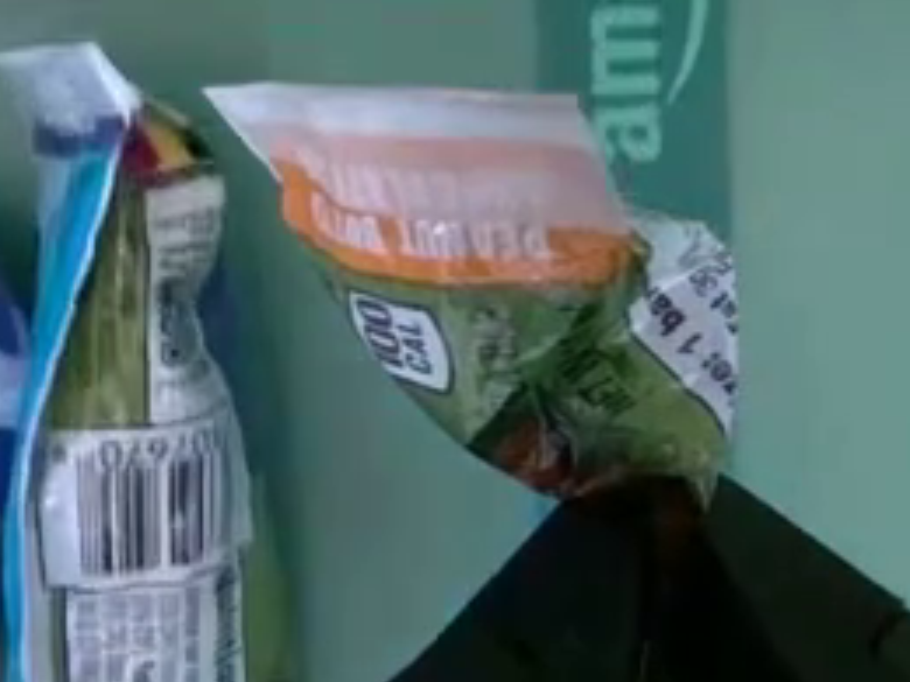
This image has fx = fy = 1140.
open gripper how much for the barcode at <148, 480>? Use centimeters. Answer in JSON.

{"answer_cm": 1.5}

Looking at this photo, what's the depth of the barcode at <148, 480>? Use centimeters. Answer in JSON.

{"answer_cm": 11.8}

